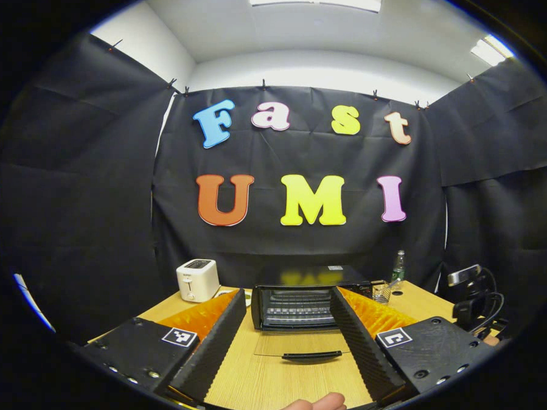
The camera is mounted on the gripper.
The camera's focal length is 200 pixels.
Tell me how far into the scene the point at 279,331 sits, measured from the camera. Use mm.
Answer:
~429 mm.
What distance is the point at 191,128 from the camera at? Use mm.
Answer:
~1003 mm.
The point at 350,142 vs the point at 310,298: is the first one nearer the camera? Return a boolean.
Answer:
False
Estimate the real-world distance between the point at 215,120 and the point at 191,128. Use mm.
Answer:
~151 mm.
